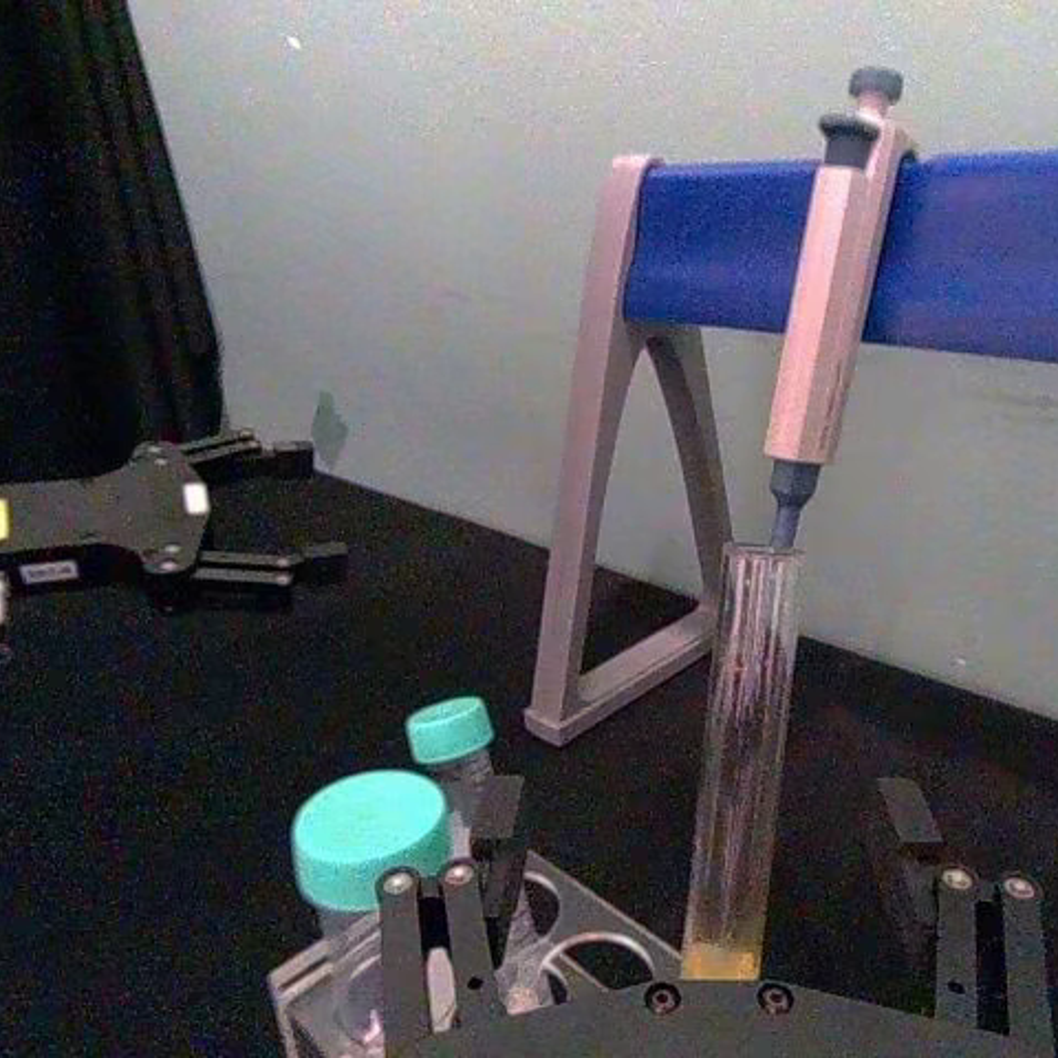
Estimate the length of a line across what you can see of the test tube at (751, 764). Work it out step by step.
Actual size ≈ 1.7 cm
Edge pixels: (703, 759), (782, 768)
Size in pixels = √((782 − 703)² + (768 − 759)²) = 80 px
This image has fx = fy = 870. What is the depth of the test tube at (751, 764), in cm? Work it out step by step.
Depth = focal length × actual size ÷ size in pixels = 870 × 1.7 ÷ 80 = 18.5 cm
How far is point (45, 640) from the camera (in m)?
0.532
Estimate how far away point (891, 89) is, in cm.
29.1
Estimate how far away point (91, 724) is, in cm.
44.7
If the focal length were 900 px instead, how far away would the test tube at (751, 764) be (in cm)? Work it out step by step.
Depth = focal length × actual size ÷ size in pixels = 900 × 1.7 ÷ 80 = 19.1 cm
